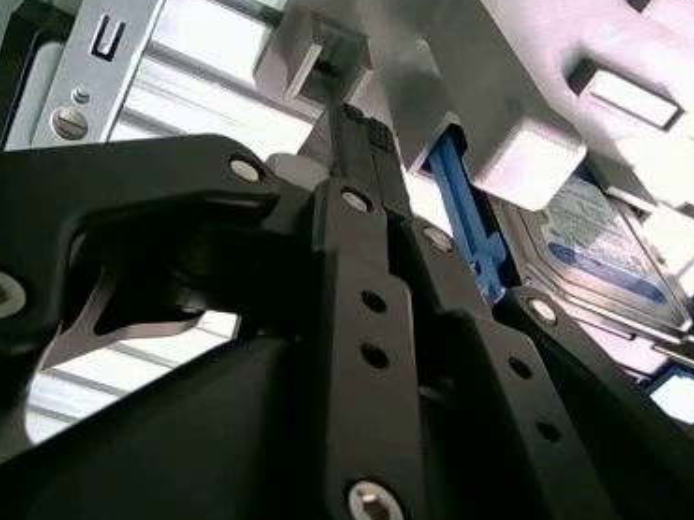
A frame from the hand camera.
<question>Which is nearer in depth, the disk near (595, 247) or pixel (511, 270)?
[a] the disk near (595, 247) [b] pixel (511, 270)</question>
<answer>[b]</answer>
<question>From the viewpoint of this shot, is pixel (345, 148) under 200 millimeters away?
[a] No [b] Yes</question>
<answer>[b]</answer>
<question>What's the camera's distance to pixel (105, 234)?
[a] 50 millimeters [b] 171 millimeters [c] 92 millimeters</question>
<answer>[c]</answer>
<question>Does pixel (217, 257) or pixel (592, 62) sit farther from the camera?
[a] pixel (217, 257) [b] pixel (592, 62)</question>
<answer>[b]</answer>
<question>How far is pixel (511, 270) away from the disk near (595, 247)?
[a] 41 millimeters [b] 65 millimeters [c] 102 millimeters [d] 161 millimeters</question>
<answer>[b]</answer>
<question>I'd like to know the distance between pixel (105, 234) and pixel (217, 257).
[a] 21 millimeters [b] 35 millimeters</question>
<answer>[a]</answer>
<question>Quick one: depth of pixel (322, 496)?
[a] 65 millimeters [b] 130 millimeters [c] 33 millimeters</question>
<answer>[a]</answer>
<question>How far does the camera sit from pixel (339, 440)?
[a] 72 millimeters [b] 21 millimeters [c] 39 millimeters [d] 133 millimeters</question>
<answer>[a]</answer>
